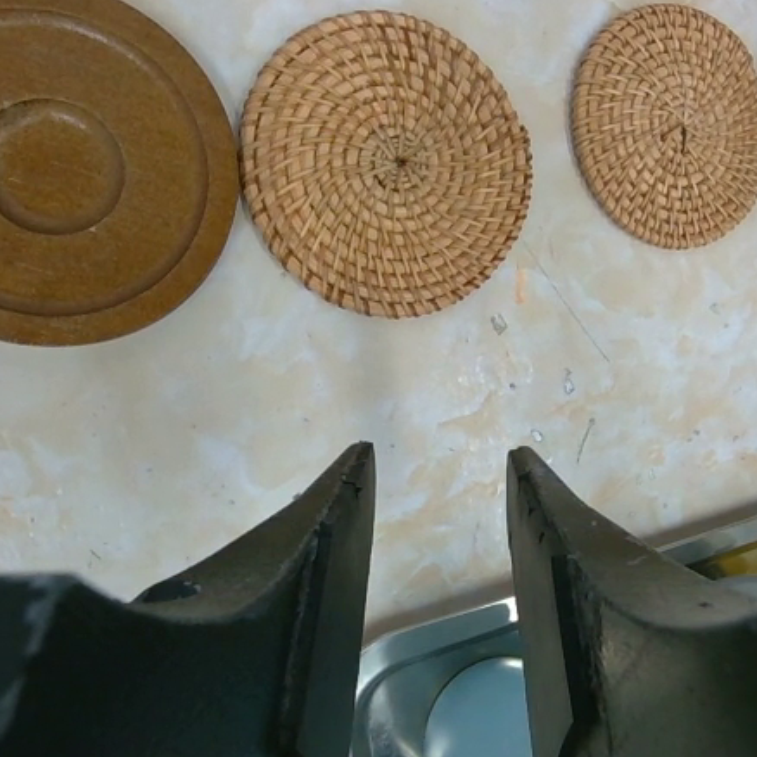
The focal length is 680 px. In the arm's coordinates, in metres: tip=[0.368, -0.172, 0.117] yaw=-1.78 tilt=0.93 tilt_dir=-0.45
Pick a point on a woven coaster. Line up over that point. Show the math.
Woven coaster: pixel (388, 161)
Where the gripper would land: (358, 437)
Error right in the picture ≈ 0.008 m
Error up in the picture ≈ 0.098 m
Picture right, in the arm's axes = (cos(yaw), sin(yaw)) = (cos(-1.78), sin(-1.78)) = (-0.208, -0.978)
Picture up, in the arm's axes = (-sin(yaw), cos(yaw)) = (0.978, -0.208)
Move = error right × picture right + error up × picture up = 0.008 × (-0.208, -0.978) + 0.098 × (0.978, -0.208) = (0.094, -0.028) m
Goal = tip + move = (0.368, -0.172) + (0.094, -0.028) = (0.462, -0.200) m
Distance to move = √(0.094² + (-0.028)²) = 0.098 m
Already lined up (within 0.02 m)? 0.098 ≥ 0.02, so no
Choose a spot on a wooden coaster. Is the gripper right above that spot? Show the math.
Wooden coaster: pixel (57, 173)
Where the gripper would land: (358, 437)
Error right in the picture ≈ -0.097 m
Error up in the picture ≈ 0.084 m
Picture right, in the arm's axes = (cos(yaw), sin(yaw)) = (cos(-1.78), sin(-1.78)) = (-0.208, -0.978)
Picture up, in the arm's axes = (-sin(yaw), cos(yaw)) = (0.978, -0.208)
Move = error right × picture right + error up × picture up = -0.097 × (-0.208, -0.978) + 0.084 × (0.978, -0.208) = (0.102, 0.077) m
Goal = tip + move = (0.368, -0.172) + (0.102, 0.077) = (0.470, -0.095) m
Distance to move = √(0.102² + 0.077²) = 0.128 m
Lined up (within 0.02 m)? 0.128 ≥ 0.02, so no
